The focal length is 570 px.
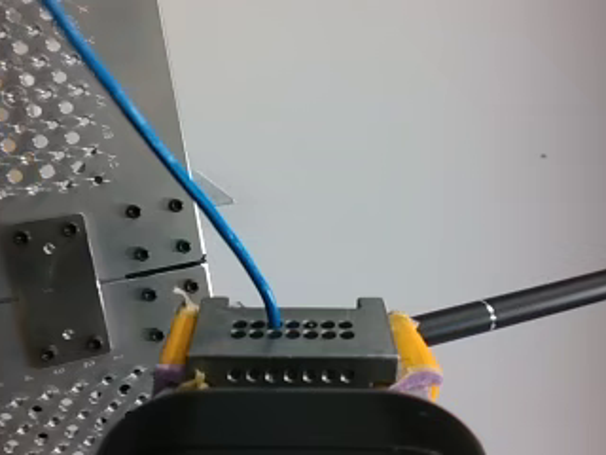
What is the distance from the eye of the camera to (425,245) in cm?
49.4

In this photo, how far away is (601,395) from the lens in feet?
1.91

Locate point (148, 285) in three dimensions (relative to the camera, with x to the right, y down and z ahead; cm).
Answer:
(-11.0, 4.1, 40.3)

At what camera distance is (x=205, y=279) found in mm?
414

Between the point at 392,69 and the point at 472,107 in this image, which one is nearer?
the point at 392,69

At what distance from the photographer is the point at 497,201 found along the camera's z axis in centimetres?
51.5

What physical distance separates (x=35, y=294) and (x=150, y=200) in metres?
0.10

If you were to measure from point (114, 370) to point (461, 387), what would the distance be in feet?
1.02

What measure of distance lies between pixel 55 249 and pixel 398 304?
0.925 ft

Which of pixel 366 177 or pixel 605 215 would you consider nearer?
pixel 366 177

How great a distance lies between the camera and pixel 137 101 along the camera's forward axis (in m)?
0.39

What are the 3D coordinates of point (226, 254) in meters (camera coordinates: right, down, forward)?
(-0.061, 0.022, 0.448)

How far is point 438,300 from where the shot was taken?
0.51 m

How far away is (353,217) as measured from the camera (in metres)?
0.47

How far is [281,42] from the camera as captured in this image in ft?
1.42

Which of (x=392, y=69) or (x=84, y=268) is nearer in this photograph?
(x=84, y=268)

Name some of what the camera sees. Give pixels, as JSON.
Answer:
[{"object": "connector", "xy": [294, 332]}]

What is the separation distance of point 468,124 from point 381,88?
8.8cm
